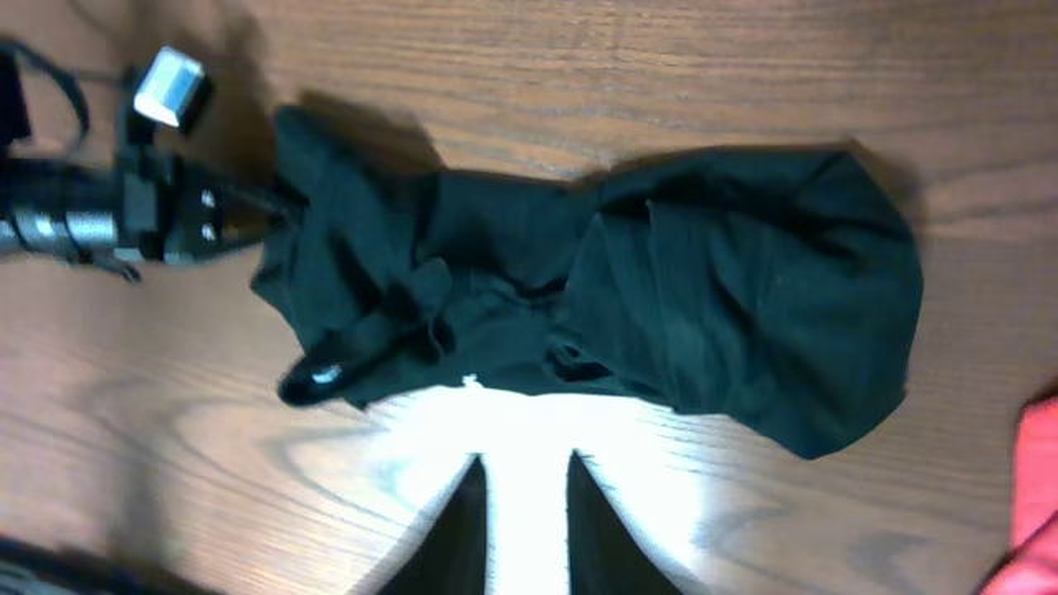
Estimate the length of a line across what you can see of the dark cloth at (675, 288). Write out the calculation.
True size ≈ 40.6 cm
Edge pixels: (265, 247), (916, 313)
Apparent size = √((916 - 265)² + (313 - 247)²) = 654 px
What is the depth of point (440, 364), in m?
0.366
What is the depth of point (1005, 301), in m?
0.290
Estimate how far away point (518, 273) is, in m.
0.346
